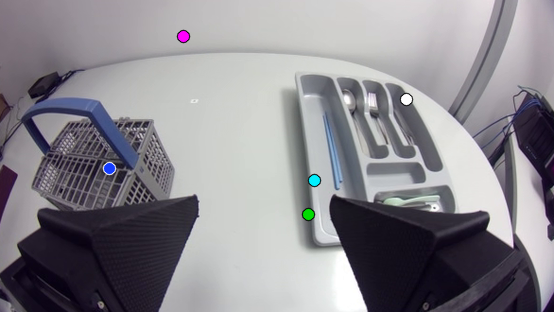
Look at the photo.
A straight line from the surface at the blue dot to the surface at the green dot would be 28.2 centimetres long.
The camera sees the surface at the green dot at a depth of 31.4 centimetres.
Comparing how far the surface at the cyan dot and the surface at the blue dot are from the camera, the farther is the surface at the cyan dot.
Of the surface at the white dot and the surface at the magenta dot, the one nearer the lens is the surface at the white dot.
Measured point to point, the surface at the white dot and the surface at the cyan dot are 34.3 centimetres apart.
